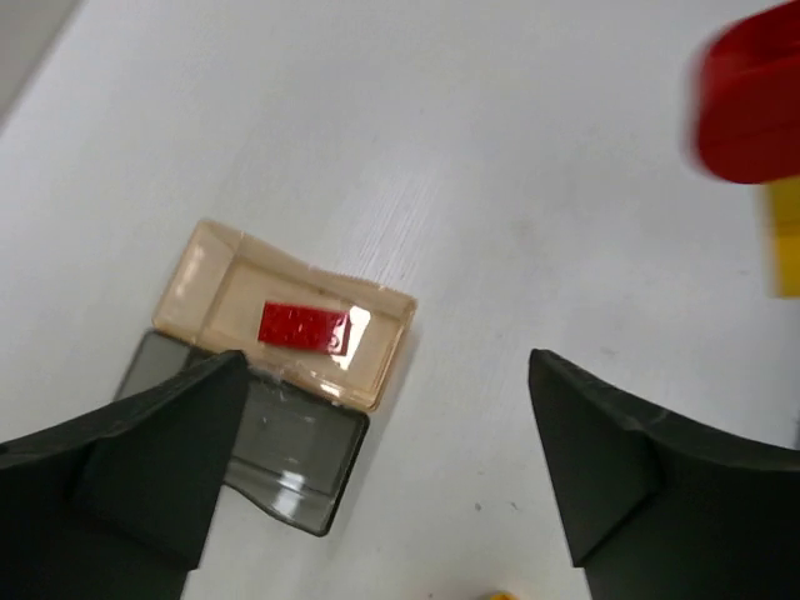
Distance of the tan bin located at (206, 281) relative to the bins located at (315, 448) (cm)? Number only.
14.8
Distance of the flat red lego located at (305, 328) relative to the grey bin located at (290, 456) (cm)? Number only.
9.8
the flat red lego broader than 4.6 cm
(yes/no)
no
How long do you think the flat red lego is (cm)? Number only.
6.6
